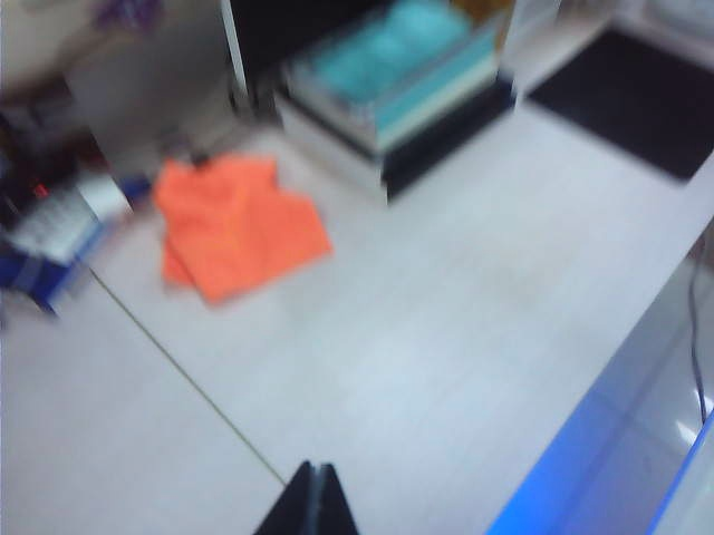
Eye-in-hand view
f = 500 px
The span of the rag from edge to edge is 18 centimeters.
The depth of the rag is 60 centimeters.
